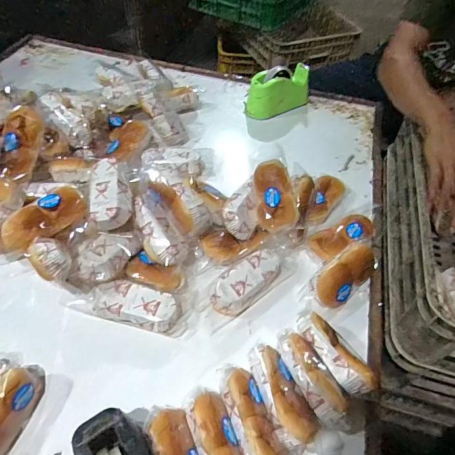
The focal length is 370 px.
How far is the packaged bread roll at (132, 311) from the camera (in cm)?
63.2
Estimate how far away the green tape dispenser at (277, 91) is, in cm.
106.3
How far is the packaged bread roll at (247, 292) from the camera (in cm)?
66.8
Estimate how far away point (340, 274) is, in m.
0.651
